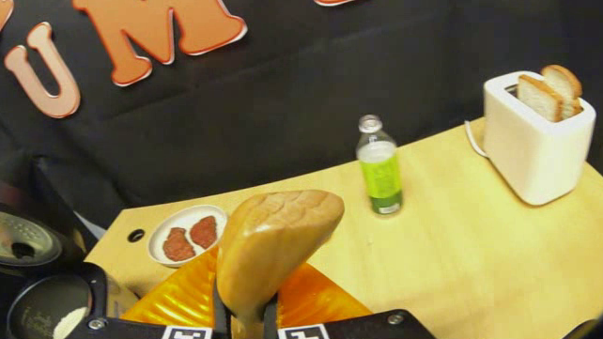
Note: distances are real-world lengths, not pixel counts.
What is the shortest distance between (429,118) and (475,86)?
0.506 feet

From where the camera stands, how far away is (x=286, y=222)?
91 millimetres

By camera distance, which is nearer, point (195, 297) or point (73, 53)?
point (195, 297)

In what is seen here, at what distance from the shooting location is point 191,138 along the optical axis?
0.72 metres

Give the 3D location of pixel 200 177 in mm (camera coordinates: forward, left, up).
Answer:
(807, 277, -32)

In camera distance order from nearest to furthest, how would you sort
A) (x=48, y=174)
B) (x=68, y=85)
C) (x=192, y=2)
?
(x=192, y=2)
(x=68, y=85)
(x=48, y=174)

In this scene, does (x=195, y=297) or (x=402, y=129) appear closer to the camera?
(x=195, y=297)

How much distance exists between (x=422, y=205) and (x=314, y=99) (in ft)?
1.14

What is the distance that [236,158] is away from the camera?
2.480ft

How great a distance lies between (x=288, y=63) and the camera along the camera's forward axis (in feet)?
1.98

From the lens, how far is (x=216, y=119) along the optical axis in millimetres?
688

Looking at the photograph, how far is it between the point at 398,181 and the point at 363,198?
0.405 ft

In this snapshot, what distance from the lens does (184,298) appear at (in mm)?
97

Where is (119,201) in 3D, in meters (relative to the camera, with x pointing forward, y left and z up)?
(1.043, 0.704, -0.176)

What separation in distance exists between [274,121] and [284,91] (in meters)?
0.09

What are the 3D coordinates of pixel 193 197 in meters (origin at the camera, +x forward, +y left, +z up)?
(0.862, 0.317, -0.104)

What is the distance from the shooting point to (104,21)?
50.9 cm

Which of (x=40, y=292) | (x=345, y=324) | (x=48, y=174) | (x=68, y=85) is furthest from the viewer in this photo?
(x=48, y=174)

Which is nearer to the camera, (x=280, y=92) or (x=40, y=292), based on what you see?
(x=40, y=292)

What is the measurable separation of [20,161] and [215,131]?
3.129ft

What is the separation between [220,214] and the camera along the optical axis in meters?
0.65

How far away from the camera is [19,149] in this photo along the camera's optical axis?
32.48 inches

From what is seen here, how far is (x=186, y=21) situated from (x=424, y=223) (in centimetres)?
63.6
